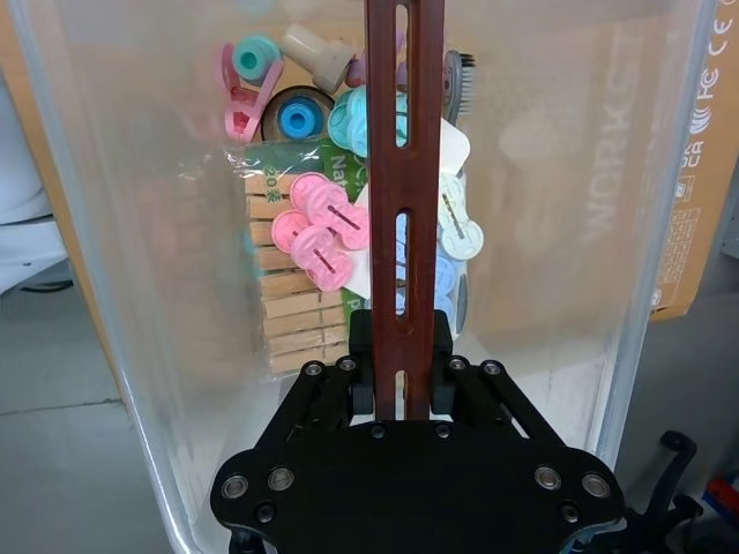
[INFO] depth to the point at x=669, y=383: 140.4 cm.
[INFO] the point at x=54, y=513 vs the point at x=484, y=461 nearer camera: The point at x=484, y=461.
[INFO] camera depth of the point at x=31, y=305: 87.4 cm.
